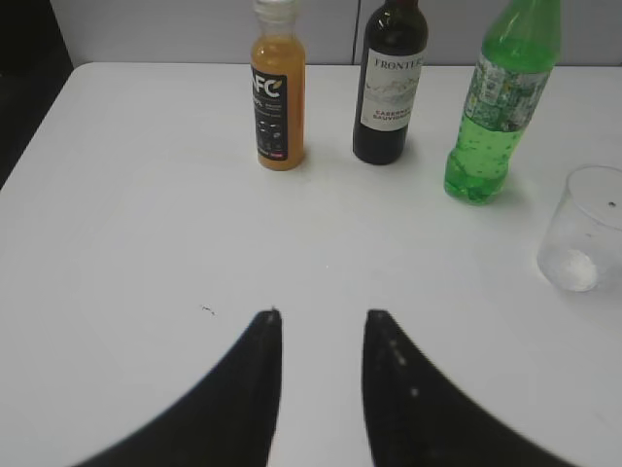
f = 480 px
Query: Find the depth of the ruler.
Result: I can't find the ruler in this picture.
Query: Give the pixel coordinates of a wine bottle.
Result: <391, 91>
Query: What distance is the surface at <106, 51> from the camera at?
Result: The depth of the surface at <106, 51> is 67.1 centimetres.
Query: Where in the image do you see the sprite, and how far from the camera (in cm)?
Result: <499, 106>, 41.4 centimetres
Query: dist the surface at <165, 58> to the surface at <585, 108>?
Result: The segment joining the surface at <165, 58> and the surface at <585, 108> has a length of 59.2 centimetres.
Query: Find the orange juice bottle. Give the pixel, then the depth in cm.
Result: <276, 102>, 47.1 centimetres
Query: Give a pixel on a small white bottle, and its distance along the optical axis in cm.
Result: I can't find the small white bottle in this picture.
